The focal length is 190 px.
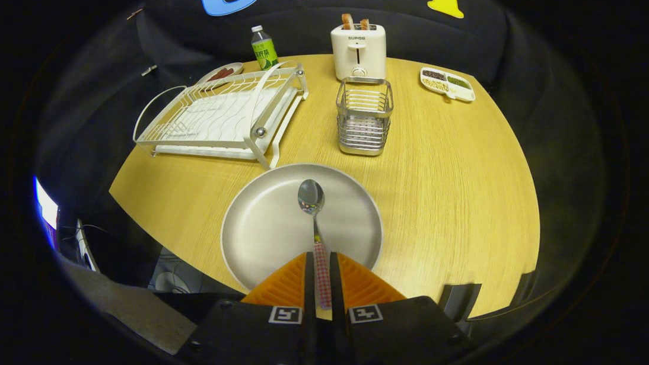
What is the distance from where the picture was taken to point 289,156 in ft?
1.02

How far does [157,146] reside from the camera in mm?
377

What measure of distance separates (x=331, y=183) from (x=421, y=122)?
0.732ft

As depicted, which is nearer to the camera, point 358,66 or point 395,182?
point 395,182

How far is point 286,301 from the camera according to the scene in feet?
0.26

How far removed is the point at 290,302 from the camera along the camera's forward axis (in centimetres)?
7.7

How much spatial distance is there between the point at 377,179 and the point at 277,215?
14.6 centimetres

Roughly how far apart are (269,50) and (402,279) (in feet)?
2.07

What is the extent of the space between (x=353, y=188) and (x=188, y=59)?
1.13 meters

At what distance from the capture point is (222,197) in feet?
0.95

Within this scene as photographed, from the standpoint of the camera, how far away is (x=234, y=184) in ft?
0.98

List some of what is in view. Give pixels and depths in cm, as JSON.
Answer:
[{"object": "spoon", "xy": [312, 207], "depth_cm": 23.2}, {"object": "table", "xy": [459, 195], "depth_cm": 22.7}, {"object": "plate", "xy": [269, 225], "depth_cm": 24.2}, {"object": "snack tray", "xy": [447, 84], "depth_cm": 36.0}]

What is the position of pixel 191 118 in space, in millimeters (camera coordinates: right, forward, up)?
(-368, 421, 204)

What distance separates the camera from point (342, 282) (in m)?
0.10

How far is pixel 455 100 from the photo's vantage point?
34.6 centimetres

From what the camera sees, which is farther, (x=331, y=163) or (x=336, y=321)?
(x=331, y=163)

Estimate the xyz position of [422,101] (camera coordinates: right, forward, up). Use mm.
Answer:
(214, 351, 203)

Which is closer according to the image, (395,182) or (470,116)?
(395,182)
